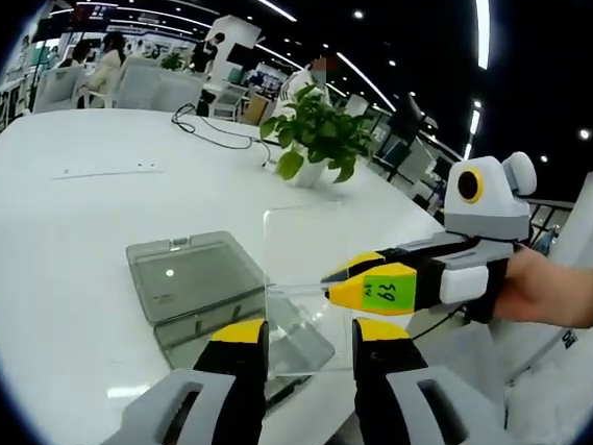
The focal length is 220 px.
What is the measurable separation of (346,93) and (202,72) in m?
3.626

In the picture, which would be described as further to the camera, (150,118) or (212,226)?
(150,118)

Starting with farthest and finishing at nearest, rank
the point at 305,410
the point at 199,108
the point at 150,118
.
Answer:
the point at 199,108 > the point at 150,118 > the point at 305,410

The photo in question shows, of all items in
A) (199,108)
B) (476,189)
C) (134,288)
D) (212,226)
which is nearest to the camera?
(476,189)

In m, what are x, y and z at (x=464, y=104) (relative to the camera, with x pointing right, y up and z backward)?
(3.239, 2.335, -2.887)

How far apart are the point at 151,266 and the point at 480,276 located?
310 mm

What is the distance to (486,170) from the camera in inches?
4.50

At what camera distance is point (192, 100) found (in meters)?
0.910

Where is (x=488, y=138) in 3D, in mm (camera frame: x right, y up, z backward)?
(4048, 1830, -3070)

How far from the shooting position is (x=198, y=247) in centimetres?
28.5

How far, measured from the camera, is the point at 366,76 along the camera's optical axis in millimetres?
4307

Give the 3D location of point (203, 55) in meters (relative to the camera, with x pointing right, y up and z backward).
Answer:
(-1.641, 2.852, -2.715)

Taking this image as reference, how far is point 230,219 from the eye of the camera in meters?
0.406

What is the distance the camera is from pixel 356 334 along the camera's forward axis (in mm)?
86

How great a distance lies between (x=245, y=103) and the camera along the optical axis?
292.1 cm

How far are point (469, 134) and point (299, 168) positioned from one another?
521.5cm

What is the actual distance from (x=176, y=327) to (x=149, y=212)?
229mm

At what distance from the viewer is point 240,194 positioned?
497mm

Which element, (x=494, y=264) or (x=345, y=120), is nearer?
(x=494, y=264)

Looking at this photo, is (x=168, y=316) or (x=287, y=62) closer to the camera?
(x=168, y=316)

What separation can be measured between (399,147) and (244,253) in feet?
6.296

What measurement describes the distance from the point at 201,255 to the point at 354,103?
5.830 metres

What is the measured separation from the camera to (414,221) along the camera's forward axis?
1.048m
